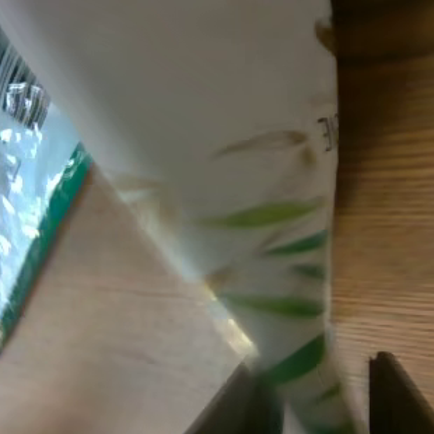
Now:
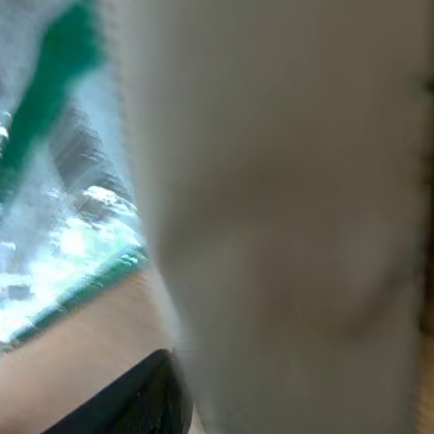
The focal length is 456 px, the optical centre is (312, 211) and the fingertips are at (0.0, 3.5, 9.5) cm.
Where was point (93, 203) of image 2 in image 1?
[24, 96]
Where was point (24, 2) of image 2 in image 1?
out of view
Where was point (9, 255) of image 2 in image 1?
out of view
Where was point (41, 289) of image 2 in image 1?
[1, 249]
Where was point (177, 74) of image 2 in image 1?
out of view
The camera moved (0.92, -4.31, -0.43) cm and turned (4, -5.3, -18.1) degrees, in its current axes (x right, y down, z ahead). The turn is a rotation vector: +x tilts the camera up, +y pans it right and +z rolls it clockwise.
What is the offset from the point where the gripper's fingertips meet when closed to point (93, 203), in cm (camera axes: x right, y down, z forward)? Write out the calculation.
In image 1: (24, 96)
Lens distortion: small
With the camera's turn undone = (24, 96) rotated by (-4, 5.3, 18.1) degrees = (125, 62)
Shift in y = 62 - 203 = -141 px
Pixels from centre = 62 - 211 = -149 px
Depth = (focal length * move down - pixels from centre * move ahead) / shift = (456 * (-4.31) - (-149) * (-0.43)) / (-141) = (-1965.36 - 64.07) / (-141) = -2029.43 / (-141) = 14.4 cm
Right of the camera = (x - centre x) * depth / focal length = (93 - 312) * 14.4 / 456 = -6.9 cm
Down from the camera = (y - centre y) * depth / focal length = (203 - 211) * 14.4 / 456 = -0.3 cm
From the fingertips = (right, down, depth) - fingertips = (-6.9, -0.3, 14.4) - (0.0, 3.5, 9.5) = (-6.9, -3.8, 4.9) cm
If I closed now, would that point be between the fingertips? no
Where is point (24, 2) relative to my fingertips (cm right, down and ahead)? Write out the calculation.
In image 1: out of view, so can't triangulate
Depth by eye ~ 13.8 cm
Right of the camera = (x - centre x) * depth / focal length = (24 - 312) * 13.8 / 456 = -8.7 cm
Down from the camera = (y - centre y) * depth / focal length = (2 - 211) * 13.8 / 456 = -6.3 cm
From the fingertips = (right, down, depth) - fingertips = (-8.7, -6.3, 13.8) - (0.0, 3.5, 9.5) = (-8.7, -9.8, 4.3) cm
If I closed now, would that point be between the fingertips? no
